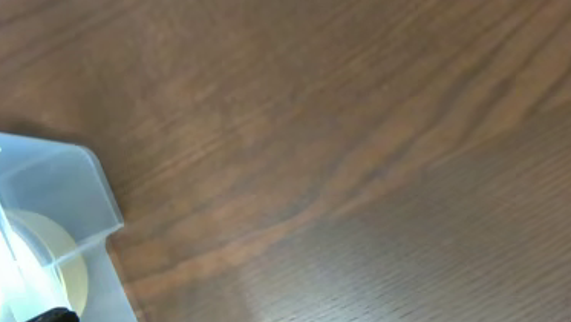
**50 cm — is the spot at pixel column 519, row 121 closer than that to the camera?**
yep

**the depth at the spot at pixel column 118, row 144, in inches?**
14.1 in

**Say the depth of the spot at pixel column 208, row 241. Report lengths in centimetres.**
35.0 cm

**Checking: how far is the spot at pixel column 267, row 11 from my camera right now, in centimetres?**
33.6 cm

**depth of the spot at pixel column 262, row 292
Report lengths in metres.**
0.345 m

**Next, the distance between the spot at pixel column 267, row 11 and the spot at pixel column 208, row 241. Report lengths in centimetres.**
16.2 cm

